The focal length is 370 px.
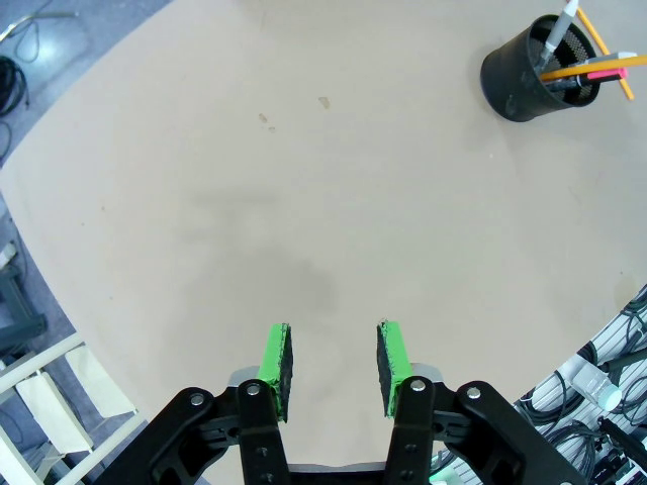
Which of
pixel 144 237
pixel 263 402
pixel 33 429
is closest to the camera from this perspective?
pixel 263 402

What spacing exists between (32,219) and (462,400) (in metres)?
0.45

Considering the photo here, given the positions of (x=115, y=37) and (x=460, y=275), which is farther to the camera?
(x=115, y=37)

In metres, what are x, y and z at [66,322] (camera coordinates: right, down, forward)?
(-1.040, 0.304, 1.208)

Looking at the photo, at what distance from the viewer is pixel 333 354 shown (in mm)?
362

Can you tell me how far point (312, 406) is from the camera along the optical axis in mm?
372

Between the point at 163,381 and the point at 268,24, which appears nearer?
the point at 268,24

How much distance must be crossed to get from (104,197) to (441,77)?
358mm

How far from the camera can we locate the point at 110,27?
1062 mm

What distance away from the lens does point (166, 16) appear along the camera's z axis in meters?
0.30

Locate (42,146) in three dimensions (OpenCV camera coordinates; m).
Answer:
(-0.315, -0.115, 0.315)

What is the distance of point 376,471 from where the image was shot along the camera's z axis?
0.08 m

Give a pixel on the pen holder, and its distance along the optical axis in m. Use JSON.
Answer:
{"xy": [526, 74], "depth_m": 0.242}

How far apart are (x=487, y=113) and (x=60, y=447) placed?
144.5 centimetres

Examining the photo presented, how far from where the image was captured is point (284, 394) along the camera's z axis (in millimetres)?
122

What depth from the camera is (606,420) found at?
0.54 meters

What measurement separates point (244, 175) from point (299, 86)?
0.10m

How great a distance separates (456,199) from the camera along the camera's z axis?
0.34m
